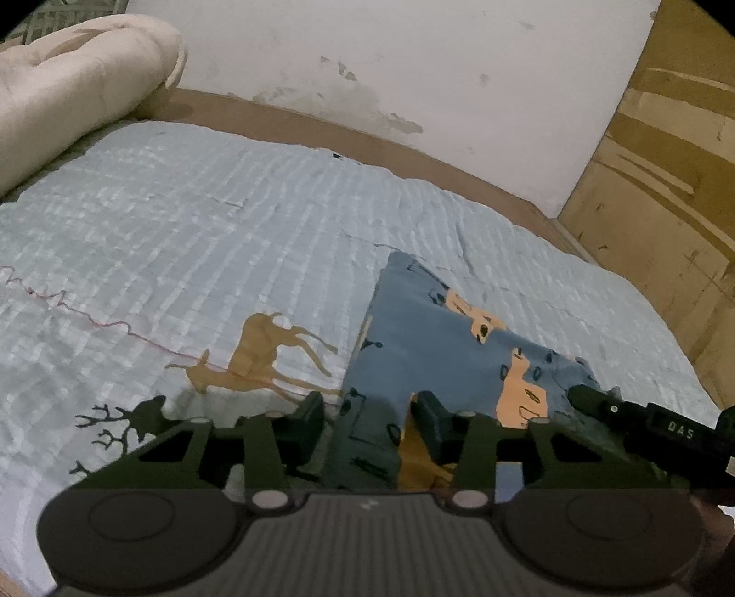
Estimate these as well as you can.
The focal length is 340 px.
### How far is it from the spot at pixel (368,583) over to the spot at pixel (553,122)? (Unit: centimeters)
Around 158.4 centimeters.

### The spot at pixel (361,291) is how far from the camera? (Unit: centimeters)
It's 26.5 centimeters away.

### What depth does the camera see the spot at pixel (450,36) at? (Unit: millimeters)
I'd say 940 millimeters.

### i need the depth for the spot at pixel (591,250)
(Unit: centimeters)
112.4 centimeters, roughly.

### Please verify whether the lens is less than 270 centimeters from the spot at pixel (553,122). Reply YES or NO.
YES

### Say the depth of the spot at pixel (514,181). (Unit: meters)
The camera is 1.307 meters from the spot at pixel (514,181).

